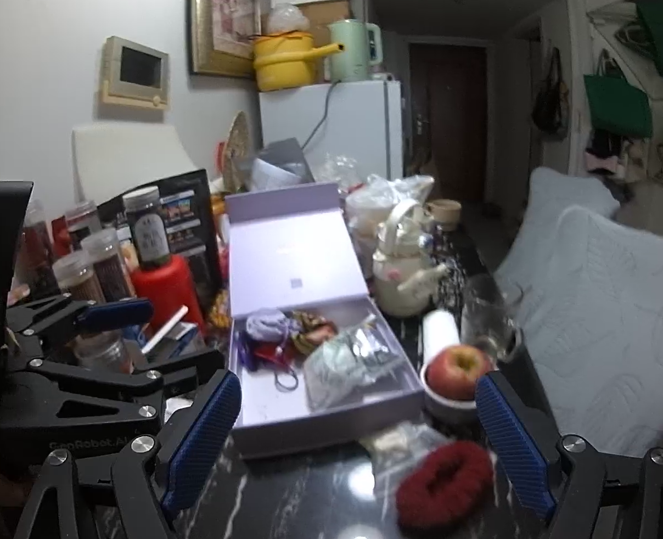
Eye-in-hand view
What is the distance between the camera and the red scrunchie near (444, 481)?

25.7 cm

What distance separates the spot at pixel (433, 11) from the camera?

219.9 cm

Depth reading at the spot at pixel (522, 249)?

92.5 cm

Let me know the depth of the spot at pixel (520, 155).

280.6 cm

